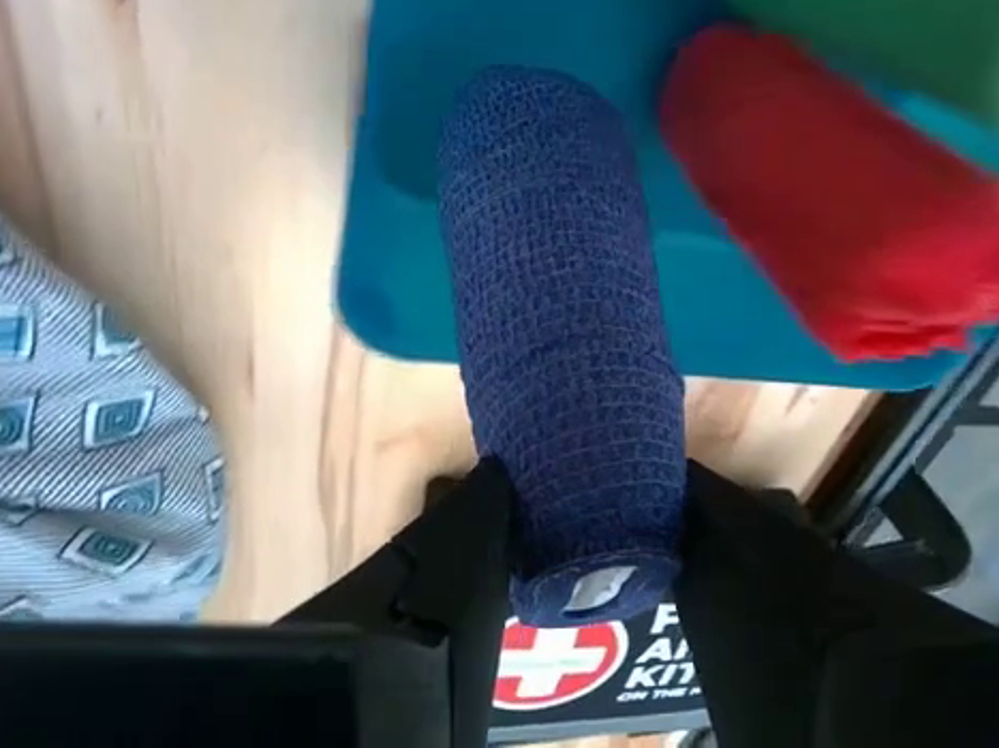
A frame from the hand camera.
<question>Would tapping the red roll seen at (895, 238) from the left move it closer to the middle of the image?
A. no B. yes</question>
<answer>A</answer>
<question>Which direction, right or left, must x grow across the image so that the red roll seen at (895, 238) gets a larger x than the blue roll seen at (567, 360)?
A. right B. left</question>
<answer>A</answer>
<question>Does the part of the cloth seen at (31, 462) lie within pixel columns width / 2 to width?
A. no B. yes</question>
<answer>A</answer>
